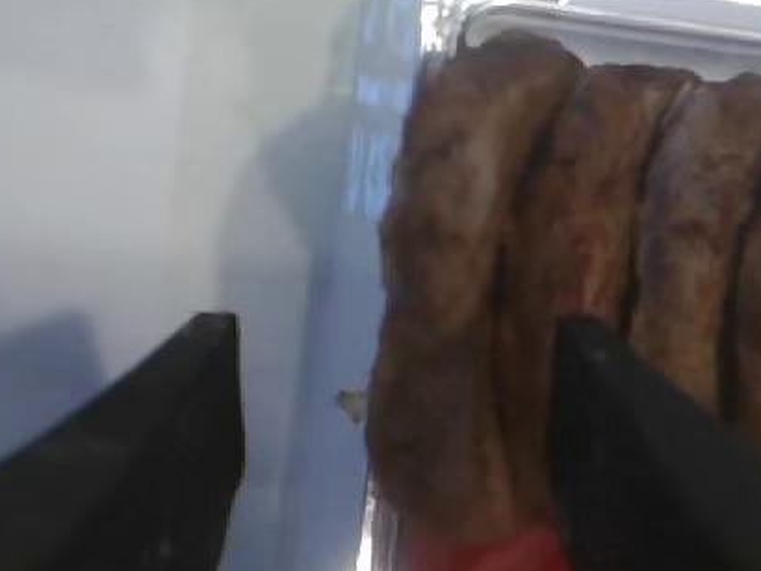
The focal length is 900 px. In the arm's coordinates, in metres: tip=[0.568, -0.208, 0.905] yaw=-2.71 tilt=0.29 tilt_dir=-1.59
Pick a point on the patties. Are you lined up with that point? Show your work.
Patties: at (648, 290)
Where the gripper would land: (385, 350)
Offset right in the picture ≈ 0.041 m
Offset up in the picture ≈ 0.008 m
Picture right, in the arm's axes = (cos(yaw), sin(yaw)) = (cos(-2.71), sin(-2.71)) = (-0.908, -0.418)
Picture up, in the arm's axes = (-sin(yaw), cos(yaw)) = (0.418, -0.908)
Move = offset right × picture right + offset up × picture up = 0.041 × (-0.908, -0.418) + 0.008 × (0.418, -0.908) = (-0.034, -0.024) m
Target = tip + move = (0.568, -0.208) + (-0.034, -0.024) = (0.534, -0.232) m
Length of the move = √((-0.034)² + (-0.024)²) = 0.042 m
Lined up (within 0.02 m)? 0.042 ≥ 0.02, so no
